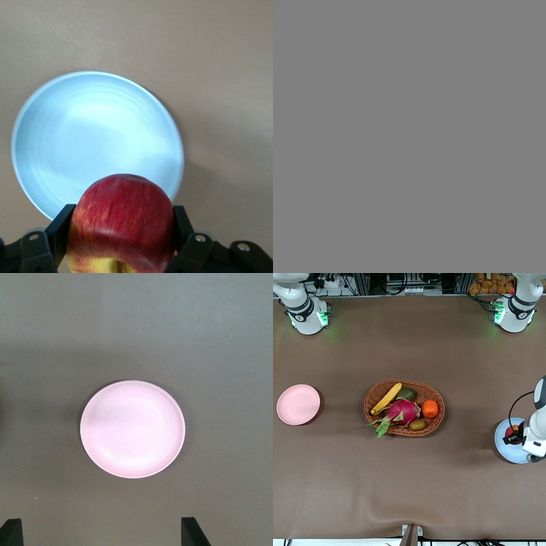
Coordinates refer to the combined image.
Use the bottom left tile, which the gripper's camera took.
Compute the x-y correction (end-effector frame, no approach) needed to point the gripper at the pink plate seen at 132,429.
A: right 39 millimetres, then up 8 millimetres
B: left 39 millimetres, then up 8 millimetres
A
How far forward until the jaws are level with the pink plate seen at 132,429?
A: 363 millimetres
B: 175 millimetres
A
